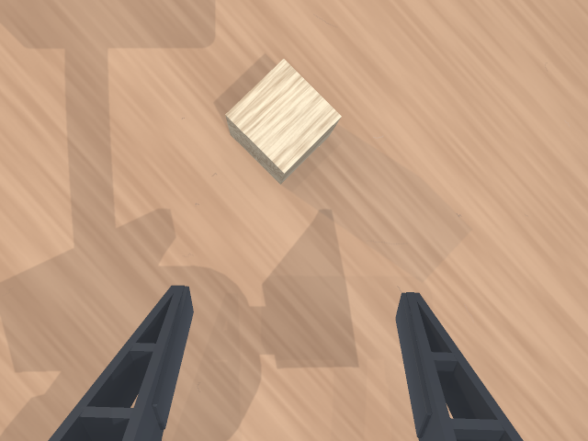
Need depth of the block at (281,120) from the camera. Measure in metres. 0.192 m
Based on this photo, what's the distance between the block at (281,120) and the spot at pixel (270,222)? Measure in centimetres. 5.3 cm
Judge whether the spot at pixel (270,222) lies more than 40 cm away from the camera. no
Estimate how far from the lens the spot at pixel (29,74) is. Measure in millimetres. 220 mm
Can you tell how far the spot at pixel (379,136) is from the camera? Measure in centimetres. 23.1 cm
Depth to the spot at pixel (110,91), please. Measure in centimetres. 22.2 cm
